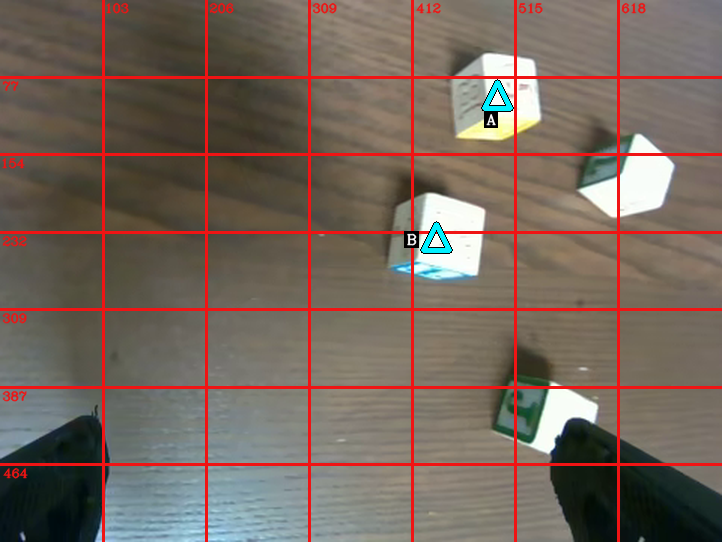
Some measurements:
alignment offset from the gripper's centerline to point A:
Right: 7.6 cm, up: 4.7 cm
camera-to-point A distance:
22.3 cm
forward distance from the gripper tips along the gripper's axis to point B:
11.8 cm
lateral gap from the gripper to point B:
Right: 4.4 cm
